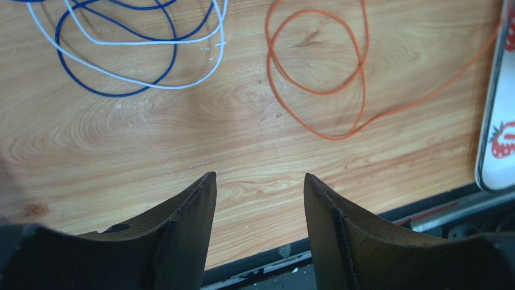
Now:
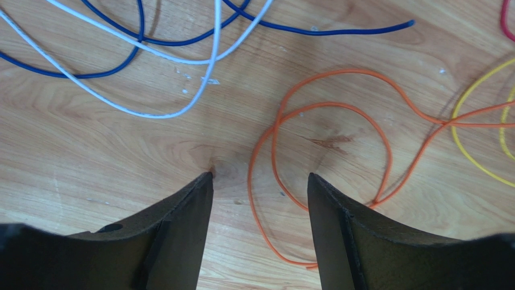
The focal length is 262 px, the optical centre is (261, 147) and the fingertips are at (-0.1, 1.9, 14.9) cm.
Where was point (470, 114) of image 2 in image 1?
out of view
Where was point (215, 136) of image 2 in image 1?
[241, 77]
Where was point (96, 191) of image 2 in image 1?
[193, 158]
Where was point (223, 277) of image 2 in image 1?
[301, 181]
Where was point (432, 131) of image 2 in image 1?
out of view
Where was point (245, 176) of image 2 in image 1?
[272, 94]
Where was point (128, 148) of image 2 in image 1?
[197, 115]
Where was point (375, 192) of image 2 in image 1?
[356, 58]
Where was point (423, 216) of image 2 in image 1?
[398, 57]
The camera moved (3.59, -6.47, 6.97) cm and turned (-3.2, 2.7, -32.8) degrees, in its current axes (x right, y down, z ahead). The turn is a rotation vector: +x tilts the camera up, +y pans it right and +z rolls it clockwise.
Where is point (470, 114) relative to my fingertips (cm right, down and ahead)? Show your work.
Match in image 1: out of view, so can't triangulate
Depth ≈ 14.2 cm
Right of the camera ≈ 11.5 cm
Down from the camera ≈ -1.8 cm
Offset = (right, down, depth) - fingertips = (11.5, -1.8, 14.2) - (-0.1, 1.9, 14.9) = (11.6, -3.7, -0.7) cm
Between the fingers? no
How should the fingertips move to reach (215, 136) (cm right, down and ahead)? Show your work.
Match in image 1: (241, 77)
Lens distortion: small
Corrected for the turn = (241, 77) rotated by (3.2, -2.7, 32.8) degrees = (275, 59)
Disparity in y = 59 - 136 = -77 px
Pixels from centre = 59 - 147 = -88 px
Depth = (focal length · move down - pixels from centre · move ahead) / disparity = (262 · (-6.47) - (-88) · 6.97) / (-77) = (-1695.14 - (-613.36)) / (-77) = -1081.78 / (-77) = 14.0 cm
Right of the camera = (x - centre x) · depth / focal length = (215 - 261) · 14.0 / 262 = -2.5 cm
Down from the camera = (y - centre y) · depth / focal length = (136 - 147) · 14.0 / 262 = -0.6 cm
Offset = (right, down, depth) - fingertips = (-2.5, -0.6, 14.0) - (-0.1, 1.9, 14.9) = (-2.4, -2.5, -0.9) cm
Between the fingers? no
